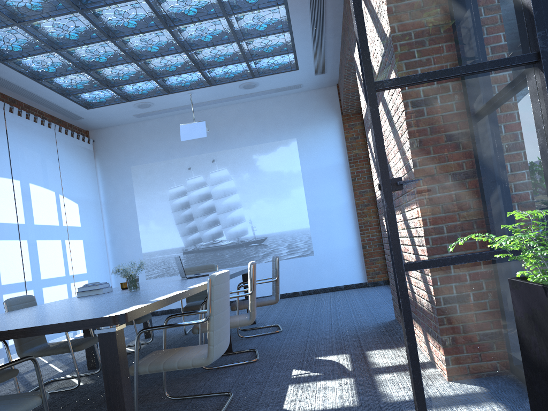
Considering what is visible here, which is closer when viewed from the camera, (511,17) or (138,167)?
(511,17)

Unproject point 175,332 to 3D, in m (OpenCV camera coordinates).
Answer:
(-1.46, 1.60, 7.00)

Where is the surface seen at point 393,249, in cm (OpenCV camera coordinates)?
(53, 11, 211)

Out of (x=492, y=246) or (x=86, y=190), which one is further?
(x=86, y=190)

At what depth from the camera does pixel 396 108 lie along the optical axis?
7.09ft

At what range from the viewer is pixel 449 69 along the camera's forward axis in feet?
6.96

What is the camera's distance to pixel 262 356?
15.1 ft

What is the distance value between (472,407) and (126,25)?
18.7ft

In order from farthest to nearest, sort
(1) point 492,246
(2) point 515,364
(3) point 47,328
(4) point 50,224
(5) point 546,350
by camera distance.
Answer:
(4) point 50,224 → (3) point 47,328 → (2) point 515,364 → (1) point 492,246 → (5) point 546,350

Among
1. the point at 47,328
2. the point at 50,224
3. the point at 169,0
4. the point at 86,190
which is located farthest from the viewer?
the point at 86,190

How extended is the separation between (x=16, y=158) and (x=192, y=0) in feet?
12.5

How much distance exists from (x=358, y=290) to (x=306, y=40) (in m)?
4.51

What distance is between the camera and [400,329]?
4910 millimetres

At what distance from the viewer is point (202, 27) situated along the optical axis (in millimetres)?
6203

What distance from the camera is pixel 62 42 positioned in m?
6.05

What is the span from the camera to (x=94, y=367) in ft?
17.1

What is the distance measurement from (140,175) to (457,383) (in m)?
8.62

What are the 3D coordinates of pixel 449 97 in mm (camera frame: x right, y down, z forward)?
(790, -571, 2136)

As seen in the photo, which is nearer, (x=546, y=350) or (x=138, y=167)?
(x=546, y=350)

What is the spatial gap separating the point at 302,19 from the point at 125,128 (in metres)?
4.95

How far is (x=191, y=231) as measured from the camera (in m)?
9.61

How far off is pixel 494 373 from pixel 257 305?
3842 mm

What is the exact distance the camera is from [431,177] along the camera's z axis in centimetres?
214
